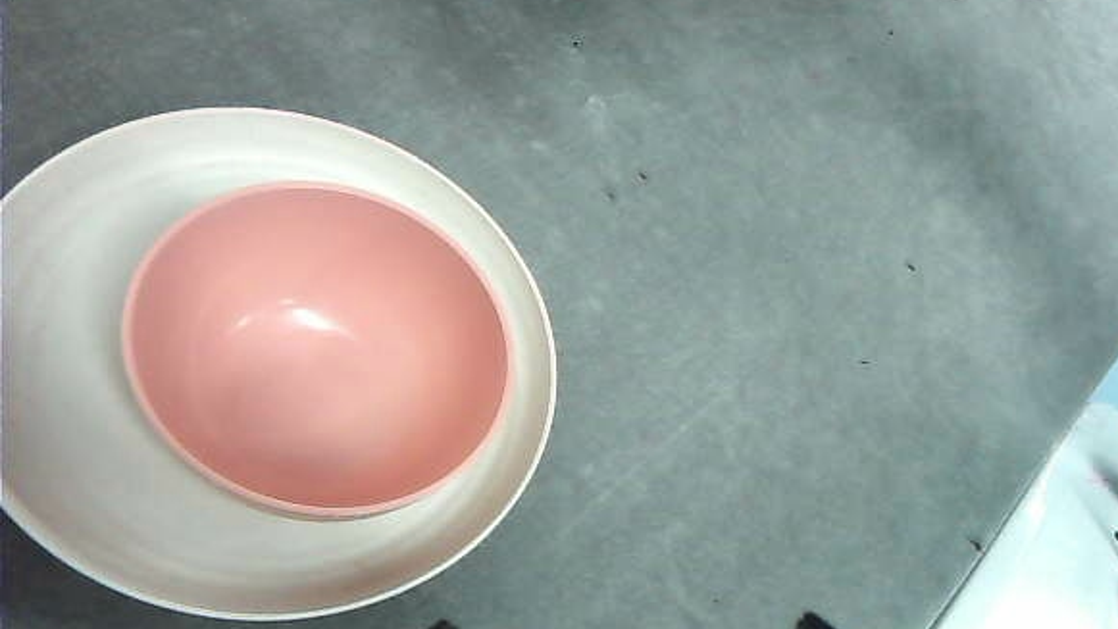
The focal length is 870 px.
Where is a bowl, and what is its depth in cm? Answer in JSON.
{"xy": [314, 337], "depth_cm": 33.5}
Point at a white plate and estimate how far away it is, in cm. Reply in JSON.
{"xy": [97, 485], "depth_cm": 26.5}
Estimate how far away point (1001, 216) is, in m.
0.55
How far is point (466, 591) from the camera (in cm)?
33.3
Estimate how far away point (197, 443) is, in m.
0.29
